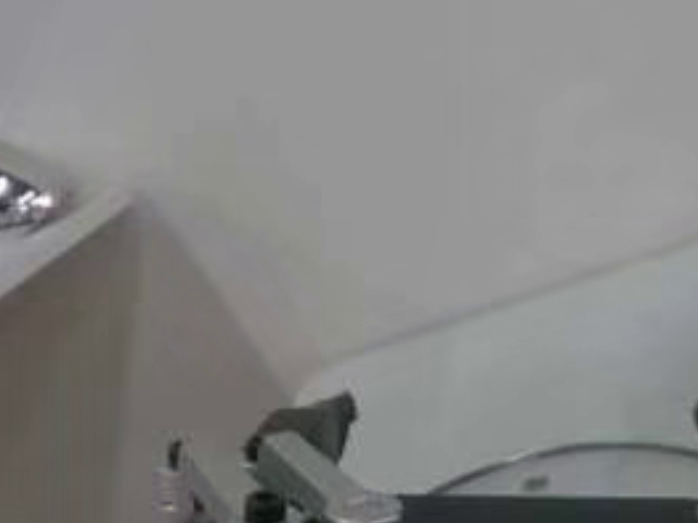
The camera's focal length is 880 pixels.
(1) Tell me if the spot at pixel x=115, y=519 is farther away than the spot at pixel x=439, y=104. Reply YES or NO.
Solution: YES
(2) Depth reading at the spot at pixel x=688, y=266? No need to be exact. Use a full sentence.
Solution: Looking through the camera, the spot at pixel x=688, y=266 is about 0.63 m away.
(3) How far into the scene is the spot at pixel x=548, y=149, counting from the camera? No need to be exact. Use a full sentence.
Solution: From the lens, the spot at pixel x=548, y=149 is about 0.67 m away.
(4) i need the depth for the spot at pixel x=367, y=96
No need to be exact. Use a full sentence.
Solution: The spot at pixel x=367, y=96 lies at roughly 0.69 m from the camera.
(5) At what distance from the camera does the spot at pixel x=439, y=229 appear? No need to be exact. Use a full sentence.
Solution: In camera coordinates, the spot at pixel x=439, y=229 has a depth of 0.72 m.
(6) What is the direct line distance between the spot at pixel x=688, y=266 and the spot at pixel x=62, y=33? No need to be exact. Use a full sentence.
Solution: The segment joining the spot at pixel x=688, y=266 and the spot at pixel x=62, y=33 has a length of 0.52 m.
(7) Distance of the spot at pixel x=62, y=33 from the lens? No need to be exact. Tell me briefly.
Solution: The spot at pixel x=62, y=33 sits 0.72 m from the camera.
